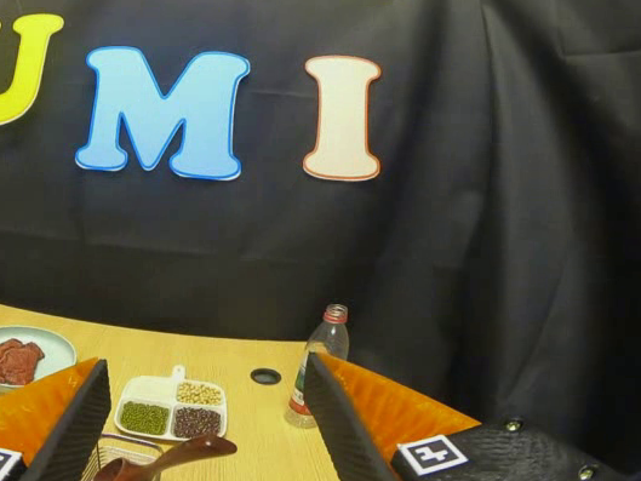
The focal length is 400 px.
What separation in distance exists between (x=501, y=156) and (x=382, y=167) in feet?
0.835

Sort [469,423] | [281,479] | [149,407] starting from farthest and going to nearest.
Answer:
[149,407]
[281,479]
[469,423]

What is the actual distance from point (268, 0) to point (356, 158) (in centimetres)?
42.5

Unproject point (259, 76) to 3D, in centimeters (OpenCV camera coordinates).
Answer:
(-10.5, -36.5, 70.0)

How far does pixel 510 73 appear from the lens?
0.697 meters

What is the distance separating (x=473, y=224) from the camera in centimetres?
75.2

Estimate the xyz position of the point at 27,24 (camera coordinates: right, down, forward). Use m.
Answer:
(-0.603, -0.535, 0.535)

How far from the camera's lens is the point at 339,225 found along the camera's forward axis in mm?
790

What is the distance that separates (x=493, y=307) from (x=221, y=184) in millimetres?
590

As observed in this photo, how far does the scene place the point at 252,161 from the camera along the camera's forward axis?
0.729 m

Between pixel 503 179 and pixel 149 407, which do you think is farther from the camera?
pixel 503 179

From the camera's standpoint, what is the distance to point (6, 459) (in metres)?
0.053

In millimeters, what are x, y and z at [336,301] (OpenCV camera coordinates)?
(38, 145, 822)

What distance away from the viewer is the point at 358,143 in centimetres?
76.2

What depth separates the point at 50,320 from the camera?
63.1 centimetres

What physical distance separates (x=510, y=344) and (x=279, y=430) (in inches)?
16.90

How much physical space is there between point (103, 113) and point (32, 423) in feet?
2.444

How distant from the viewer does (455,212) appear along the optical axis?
0.762 m

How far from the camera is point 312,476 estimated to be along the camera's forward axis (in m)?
0.394

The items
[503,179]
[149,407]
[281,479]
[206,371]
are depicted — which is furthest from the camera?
[503,179]

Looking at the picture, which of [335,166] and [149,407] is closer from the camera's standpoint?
[149,407]

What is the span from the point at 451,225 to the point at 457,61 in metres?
0.404

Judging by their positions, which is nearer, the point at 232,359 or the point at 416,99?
the point at 232,359
